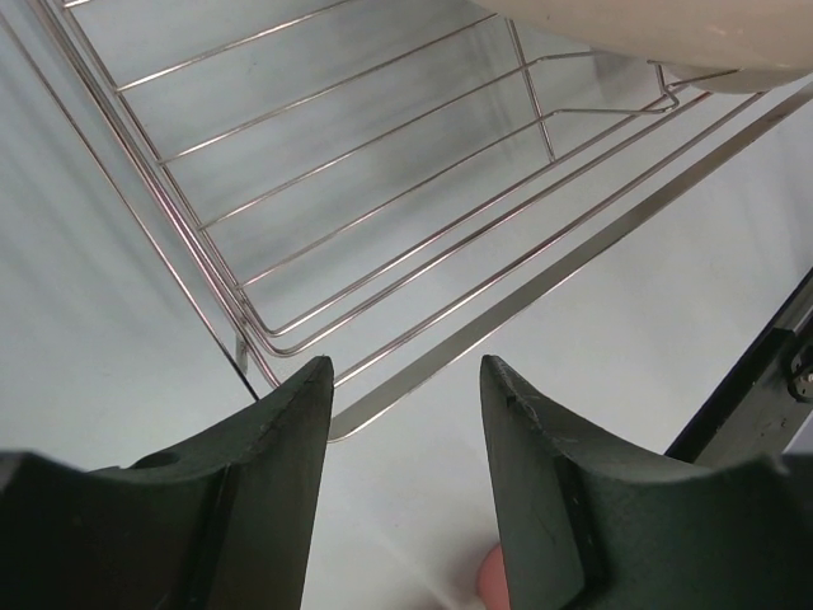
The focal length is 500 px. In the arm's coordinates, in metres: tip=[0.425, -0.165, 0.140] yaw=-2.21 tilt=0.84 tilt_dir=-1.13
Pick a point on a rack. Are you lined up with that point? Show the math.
Rack: at (288, 162)
Spot straight below the gripper: (303, 306)
Error right in the image ~ -0.004 m
Error up in the image ~ 0.071 m
Image right, in the arm's axes = (cos(yaw), sin(yaw)) = (cos(-2.21), sin(-2.21)) = (-0.597, -0.803)
Image up, in the arm's axes = (-sin(yaw), cos(yaw)) = (0.803, -0.597)
Move = error right * image right + error up * image up = -0.004 * (-0.597, -0.803) + 0.071 * (0.803, -0.597) = (0.059, -0.039) m
Goal = tip + move = (0.425, -0.165) + (0.059, -0.039) = (0.484, -0.204) m
Length of the move = sqrt(0.059**2 + (-0.039)**2) = 0.071 m
Lined up (within 0.02 m)? 0.071 >= 0.02, so no
